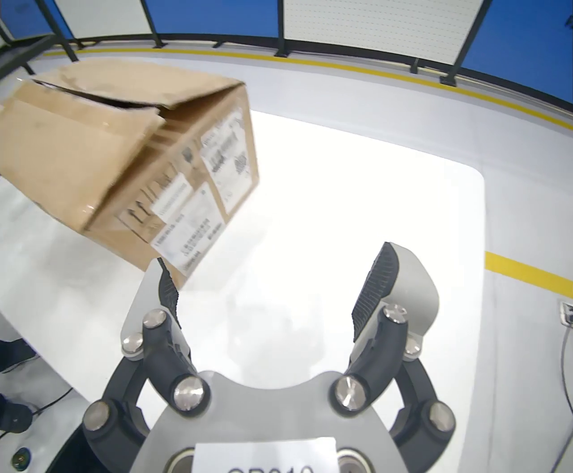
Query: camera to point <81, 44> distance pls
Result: Somewhere near 101.1 in.
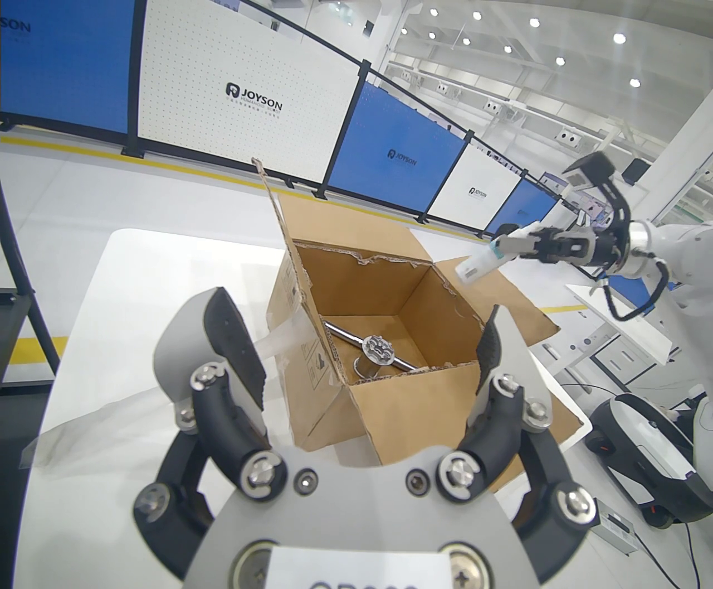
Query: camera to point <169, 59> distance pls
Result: Somewhere near 60.3 in.
